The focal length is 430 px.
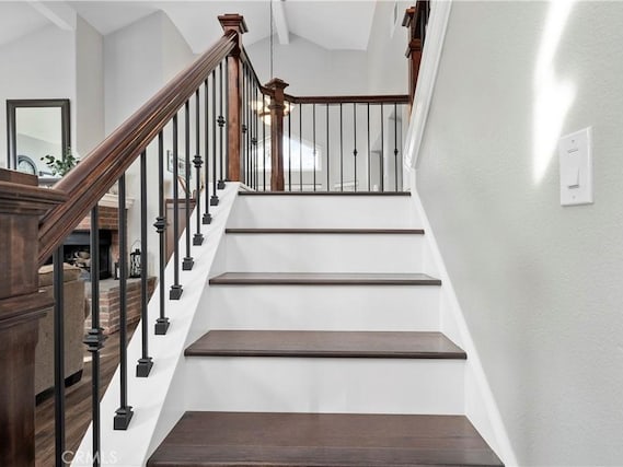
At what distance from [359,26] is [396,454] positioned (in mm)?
7963

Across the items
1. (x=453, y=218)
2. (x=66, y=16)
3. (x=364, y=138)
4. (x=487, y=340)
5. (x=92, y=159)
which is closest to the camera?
(x=92, y=159)

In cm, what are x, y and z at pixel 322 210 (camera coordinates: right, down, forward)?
(6, -12, 221)

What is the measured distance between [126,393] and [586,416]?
1.01 metres

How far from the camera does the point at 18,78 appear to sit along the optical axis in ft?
18.2

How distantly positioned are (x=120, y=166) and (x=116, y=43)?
6.29 metres

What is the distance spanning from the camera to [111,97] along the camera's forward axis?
20.2 ft

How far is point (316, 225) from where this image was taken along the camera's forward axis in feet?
7.23

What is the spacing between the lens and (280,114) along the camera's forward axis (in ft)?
12.6

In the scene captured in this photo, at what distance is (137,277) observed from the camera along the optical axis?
18.9 ft

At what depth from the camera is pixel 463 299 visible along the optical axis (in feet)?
4.46

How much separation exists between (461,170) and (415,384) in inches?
27.3

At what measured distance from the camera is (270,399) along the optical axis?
1.30m

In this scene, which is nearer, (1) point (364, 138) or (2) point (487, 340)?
(2) point (487, 340)

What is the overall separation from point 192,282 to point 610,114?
1.27 m

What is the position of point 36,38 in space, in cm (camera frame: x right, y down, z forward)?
(-355, -251, 555)

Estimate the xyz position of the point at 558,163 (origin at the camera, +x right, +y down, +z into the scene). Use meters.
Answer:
(0.47, -0.13, 0.80)

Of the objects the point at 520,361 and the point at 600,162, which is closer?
the point at 600,162

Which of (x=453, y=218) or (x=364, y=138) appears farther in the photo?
(x=364, y=138)

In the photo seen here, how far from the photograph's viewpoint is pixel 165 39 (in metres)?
6.31

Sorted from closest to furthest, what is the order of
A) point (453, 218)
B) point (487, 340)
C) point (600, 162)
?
point (600, 162), point (487, 340), point (453, 218)

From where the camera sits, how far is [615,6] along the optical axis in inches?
25.1

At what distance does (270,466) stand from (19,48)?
6.53 meters
